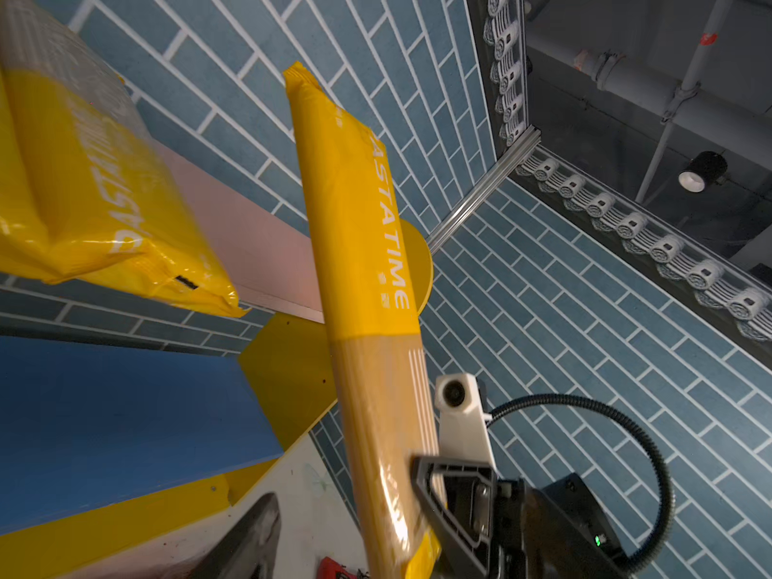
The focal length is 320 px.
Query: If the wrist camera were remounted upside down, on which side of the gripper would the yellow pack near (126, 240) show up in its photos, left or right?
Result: right
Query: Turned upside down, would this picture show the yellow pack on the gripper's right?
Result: yes
